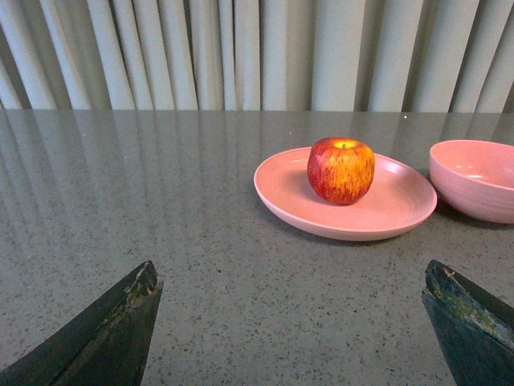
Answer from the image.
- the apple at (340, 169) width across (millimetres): 68
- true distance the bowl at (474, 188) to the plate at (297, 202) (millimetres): 170
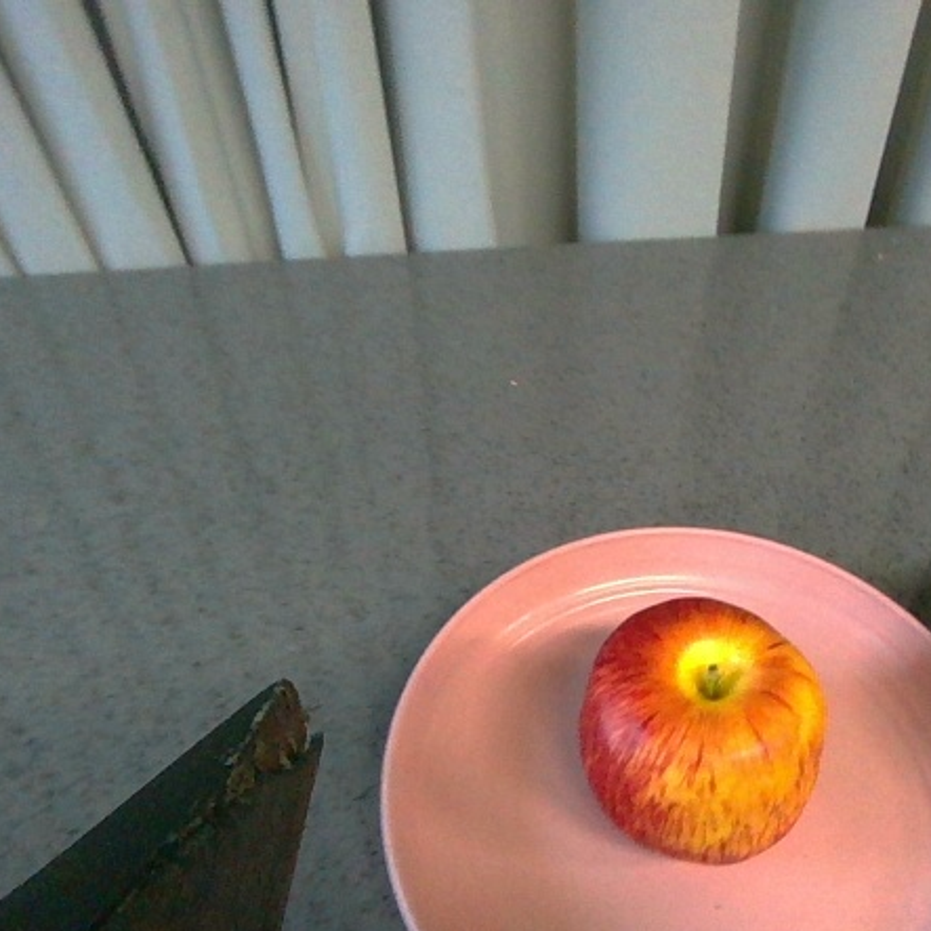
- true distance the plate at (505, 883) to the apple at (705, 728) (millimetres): 82
